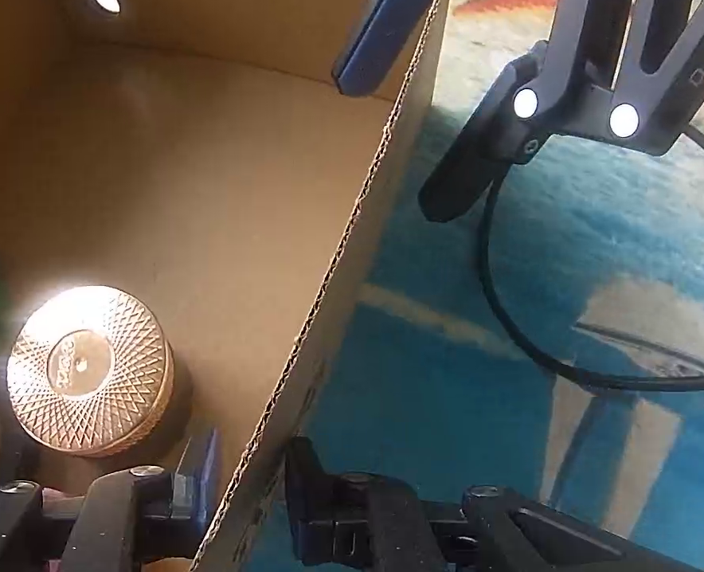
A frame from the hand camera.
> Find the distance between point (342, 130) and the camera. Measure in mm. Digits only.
289
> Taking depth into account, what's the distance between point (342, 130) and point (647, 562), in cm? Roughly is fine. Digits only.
25
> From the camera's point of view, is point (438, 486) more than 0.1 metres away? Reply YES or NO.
YES.
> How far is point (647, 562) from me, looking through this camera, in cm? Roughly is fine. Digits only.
7
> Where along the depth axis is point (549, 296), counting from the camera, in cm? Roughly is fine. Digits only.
26
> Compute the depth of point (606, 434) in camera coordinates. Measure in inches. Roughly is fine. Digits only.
9
